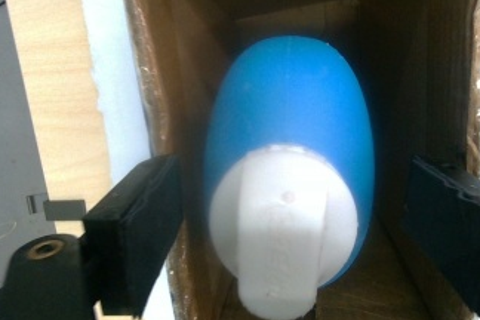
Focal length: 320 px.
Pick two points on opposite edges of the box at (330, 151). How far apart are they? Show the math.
Actual size ≈ 9.3 cm
Edge pixels: (159, 151), (479, 151)
Size in the image = 479 − 159 = 320 px
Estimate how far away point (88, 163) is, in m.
0.306
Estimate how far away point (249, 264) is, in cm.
6.5
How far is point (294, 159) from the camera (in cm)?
6.7
